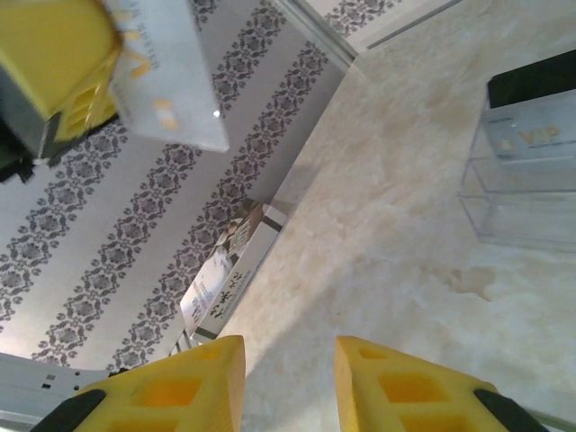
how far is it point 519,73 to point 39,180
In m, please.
0.733 metres

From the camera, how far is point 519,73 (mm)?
265 millimetres

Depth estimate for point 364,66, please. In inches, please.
28.9 inches

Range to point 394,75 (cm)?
59.8 centimetres

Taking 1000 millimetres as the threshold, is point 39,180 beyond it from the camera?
no

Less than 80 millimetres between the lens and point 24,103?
no

